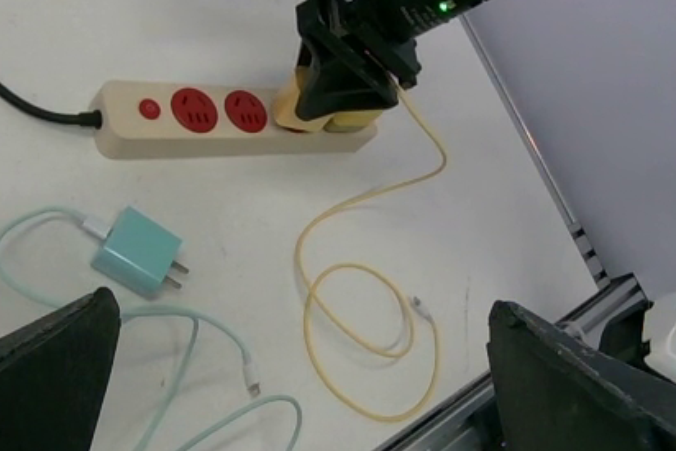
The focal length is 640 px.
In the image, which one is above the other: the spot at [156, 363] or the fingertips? The fingertips
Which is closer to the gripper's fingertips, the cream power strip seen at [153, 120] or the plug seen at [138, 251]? The plug
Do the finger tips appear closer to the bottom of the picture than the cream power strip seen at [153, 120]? Yes
